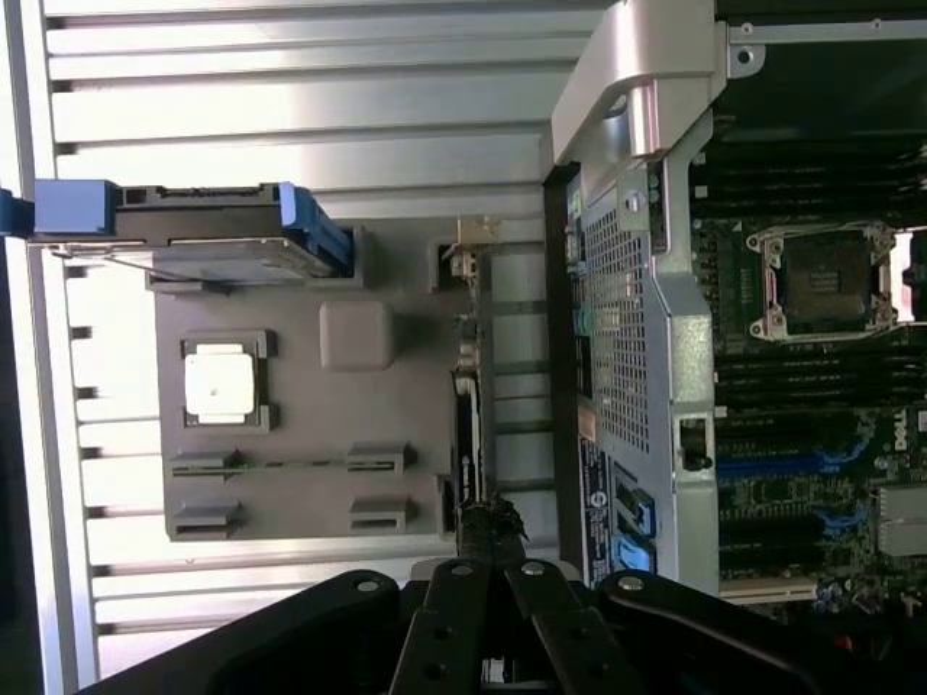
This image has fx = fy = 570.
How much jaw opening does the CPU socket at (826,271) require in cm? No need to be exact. 8
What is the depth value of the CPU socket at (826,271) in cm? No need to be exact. 36
